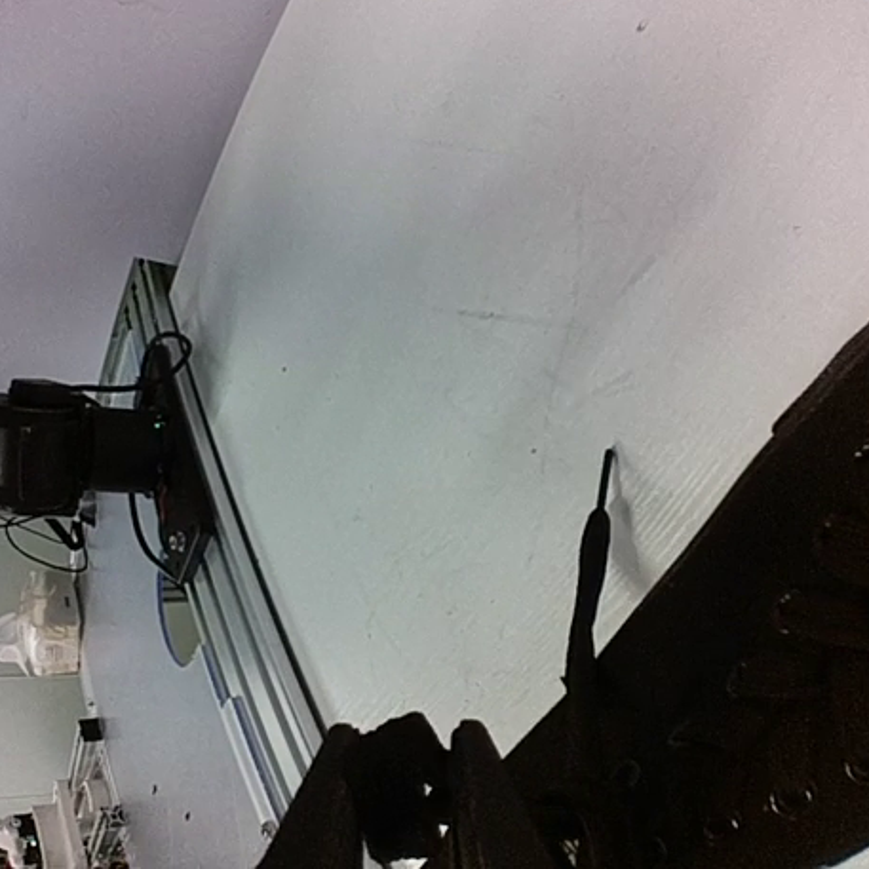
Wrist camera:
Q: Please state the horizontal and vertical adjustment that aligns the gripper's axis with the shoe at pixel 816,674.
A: 7.2 cm right; 0.2 cm up.
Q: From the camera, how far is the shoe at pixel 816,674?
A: 9.7 cm.
